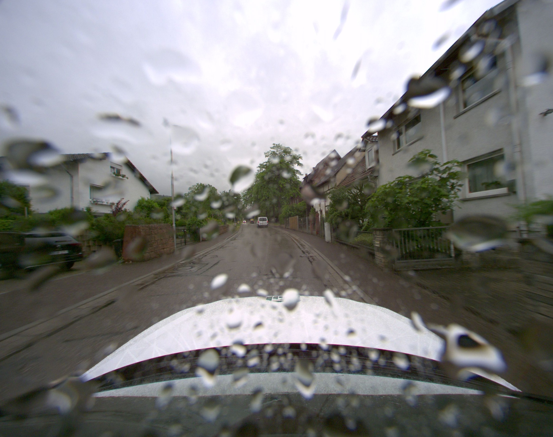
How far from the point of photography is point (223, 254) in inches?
355

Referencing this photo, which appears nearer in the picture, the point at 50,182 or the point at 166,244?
the point at 166,244

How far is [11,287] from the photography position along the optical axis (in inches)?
201

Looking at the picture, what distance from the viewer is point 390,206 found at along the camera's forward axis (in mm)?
5919

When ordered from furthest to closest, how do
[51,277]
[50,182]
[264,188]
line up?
[264,188] → [50,182] → [51,277]

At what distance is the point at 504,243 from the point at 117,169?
26.4 metres

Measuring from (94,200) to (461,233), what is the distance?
73.7ft

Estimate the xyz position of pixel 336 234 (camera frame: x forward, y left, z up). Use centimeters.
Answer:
(1085, -293, -87)

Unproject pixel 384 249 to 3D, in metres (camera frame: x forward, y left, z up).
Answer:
(5.37, -2.69, -0.83)

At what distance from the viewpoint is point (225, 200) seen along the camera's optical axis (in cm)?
3523

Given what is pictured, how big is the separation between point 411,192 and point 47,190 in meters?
23.1

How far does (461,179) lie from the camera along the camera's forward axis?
21.4 ft

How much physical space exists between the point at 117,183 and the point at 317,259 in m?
20.8

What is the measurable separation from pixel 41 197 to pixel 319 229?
20.8 meters

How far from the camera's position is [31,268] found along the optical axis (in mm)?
6223

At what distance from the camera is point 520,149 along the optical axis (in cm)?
488

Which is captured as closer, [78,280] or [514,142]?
[514,142]

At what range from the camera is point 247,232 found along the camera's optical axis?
78.3ft

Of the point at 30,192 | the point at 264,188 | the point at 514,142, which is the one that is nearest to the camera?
the point at 514,142

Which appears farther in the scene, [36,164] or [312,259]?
[36,164]

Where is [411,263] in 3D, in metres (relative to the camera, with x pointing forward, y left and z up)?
(5.26, -3.33, -1.17)

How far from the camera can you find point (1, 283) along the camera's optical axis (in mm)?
5555

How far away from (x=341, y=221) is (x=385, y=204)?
4679 millimetres
